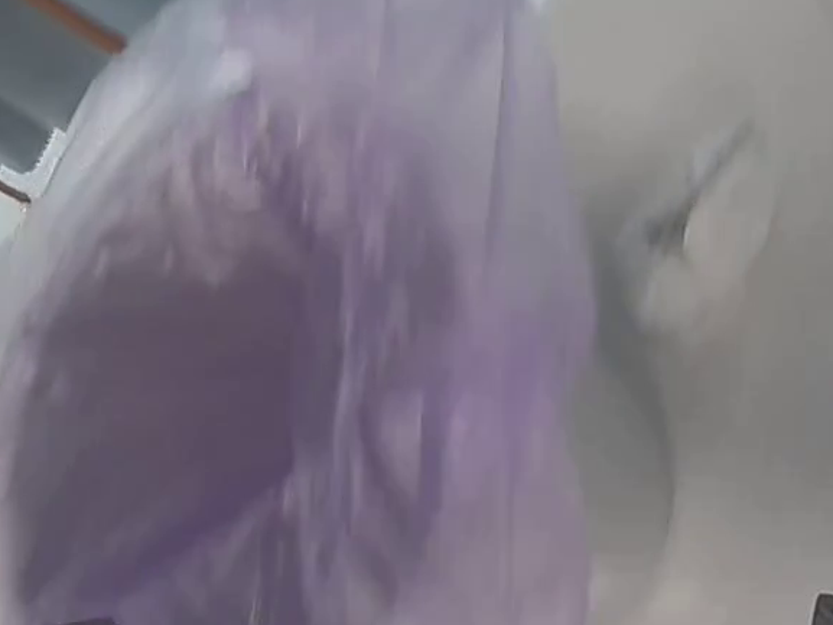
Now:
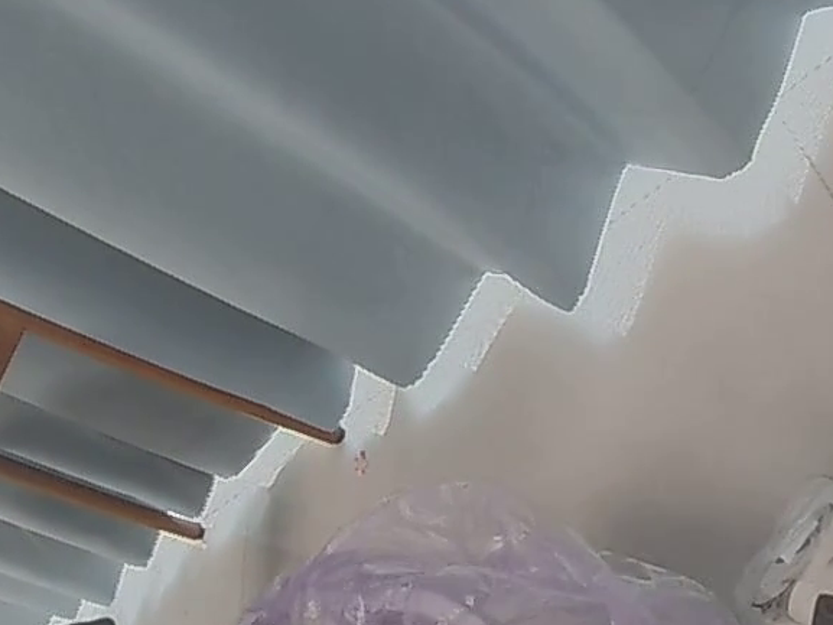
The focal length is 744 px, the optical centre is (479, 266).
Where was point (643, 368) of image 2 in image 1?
[547, 24]
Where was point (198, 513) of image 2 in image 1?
[29, 172]
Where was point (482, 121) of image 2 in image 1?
out of view
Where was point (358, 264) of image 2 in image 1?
out of view
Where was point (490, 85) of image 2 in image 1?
out of view
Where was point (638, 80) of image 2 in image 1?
out of view
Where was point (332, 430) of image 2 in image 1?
hidden
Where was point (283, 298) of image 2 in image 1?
out of view
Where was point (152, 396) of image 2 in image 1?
out of view
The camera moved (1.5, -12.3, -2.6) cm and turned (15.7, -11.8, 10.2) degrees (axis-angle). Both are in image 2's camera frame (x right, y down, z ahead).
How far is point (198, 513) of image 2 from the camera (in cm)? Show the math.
Same point in image 1: (29, 172)
Lens distortion: too large to triangulate
Estimated depth: about 95.4 cm
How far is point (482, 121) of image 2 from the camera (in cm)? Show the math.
Same point in image 1: out of view, so can't triangulate
Estimated depth: about 52.8 cm
